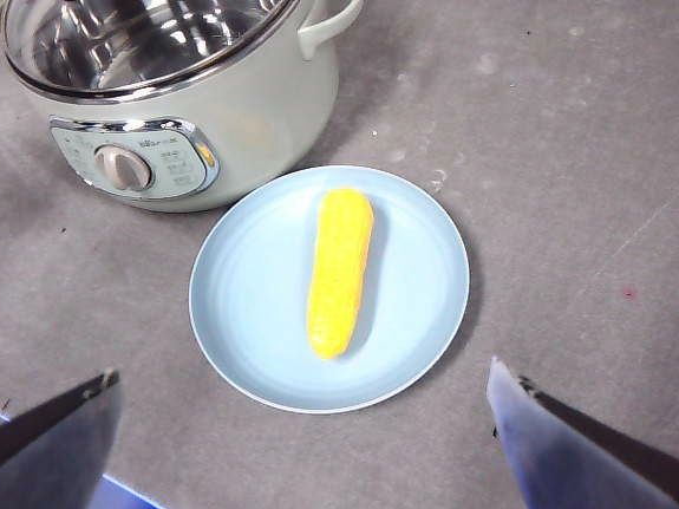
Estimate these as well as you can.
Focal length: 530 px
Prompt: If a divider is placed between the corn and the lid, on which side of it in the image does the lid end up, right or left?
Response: left

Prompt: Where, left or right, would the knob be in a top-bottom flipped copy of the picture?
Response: left

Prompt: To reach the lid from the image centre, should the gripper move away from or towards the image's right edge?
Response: away from

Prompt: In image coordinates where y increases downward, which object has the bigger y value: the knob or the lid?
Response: the knob

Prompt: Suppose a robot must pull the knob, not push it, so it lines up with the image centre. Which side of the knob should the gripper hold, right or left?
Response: right

